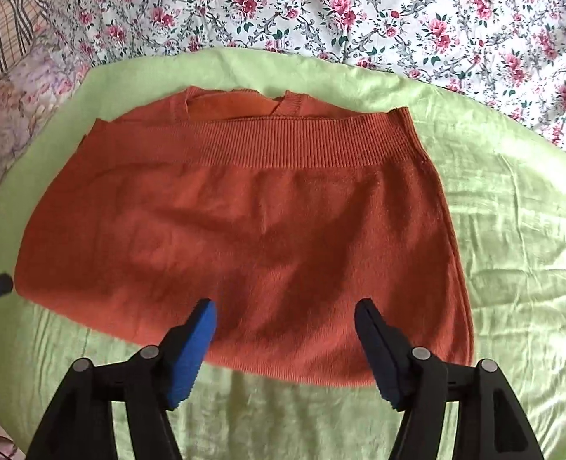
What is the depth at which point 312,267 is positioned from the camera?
19.9 centimetres

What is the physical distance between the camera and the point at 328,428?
14.2 cm

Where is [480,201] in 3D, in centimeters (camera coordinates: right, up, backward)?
(22.5, 3.5, -22.4)

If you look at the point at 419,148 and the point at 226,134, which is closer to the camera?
the point at 419,148

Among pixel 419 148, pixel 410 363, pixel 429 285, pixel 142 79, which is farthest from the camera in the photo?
pixel 142 79

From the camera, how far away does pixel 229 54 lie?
320 millimetres

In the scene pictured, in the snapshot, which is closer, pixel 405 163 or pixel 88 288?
pixel 88 288

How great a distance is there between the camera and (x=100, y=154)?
24.7 cm

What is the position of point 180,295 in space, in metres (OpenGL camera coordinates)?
(-0.081, -0.052, -0.185)

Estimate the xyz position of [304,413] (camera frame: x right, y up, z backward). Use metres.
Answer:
(0.015, -0.135, -0.151)

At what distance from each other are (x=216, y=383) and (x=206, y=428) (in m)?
0.043

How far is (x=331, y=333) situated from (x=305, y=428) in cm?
7.7

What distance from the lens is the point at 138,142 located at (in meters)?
0.253

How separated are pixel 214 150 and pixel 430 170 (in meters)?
0.225

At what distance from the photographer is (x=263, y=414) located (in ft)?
0.505

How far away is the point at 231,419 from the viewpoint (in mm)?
155

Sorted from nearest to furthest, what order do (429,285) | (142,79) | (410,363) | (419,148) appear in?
(410,363) → (429,285) → (419,148) → (142,79)

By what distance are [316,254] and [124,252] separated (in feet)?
0.560

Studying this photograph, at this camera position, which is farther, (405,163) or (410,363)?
(405,163)

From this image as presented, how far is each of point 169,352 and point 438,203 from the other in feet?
0.771

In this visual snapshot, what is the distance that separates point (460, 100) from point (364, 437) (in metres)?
0.414

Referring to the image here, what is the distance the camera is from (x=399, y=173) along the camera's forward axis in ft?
0.753

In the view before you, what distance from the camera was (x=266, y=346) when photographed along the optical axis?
167 mm
